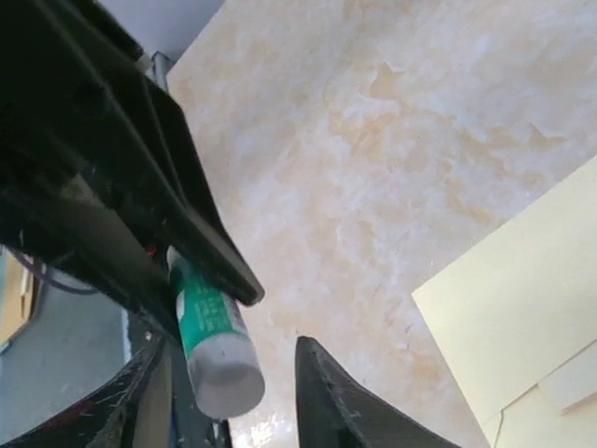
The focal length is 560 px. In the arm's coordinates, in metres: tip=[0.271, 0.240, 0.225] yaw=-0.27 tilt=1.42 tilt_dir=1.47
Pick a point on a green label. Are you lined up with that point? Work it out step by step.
Green label: pixel (210, 316)
Spot straight below the gripper: (235, 348)
Offset right in the picture ≈ -0.008 m
Offset up in the picture ≈ 0.011 m
Picture right, in the arm's axes = (cos(yaw), sin(yaw)) = (cos(-0.27), sin(-0.27)) = (0.964, -0.267)
Picture up, in the arm's axes = (-sin(yaw), cos(yaw)) = (0.267, 0.964)
Move = offset right · picture right + offset up · picture up = -0.008 · (0.964, -0.267) + 0.011 · (0.267, 0.964) = (-0.005, 0.013) m
Target = tip + move = (0.271, 0.240) + (-0.005, 0.013) = (0.266, 0.253) m
Distance to move = √((-0.005)² + 0.013²) = 0.014 m
Lined up (within 0.02 m)? 0.014 < 0.02, so yes
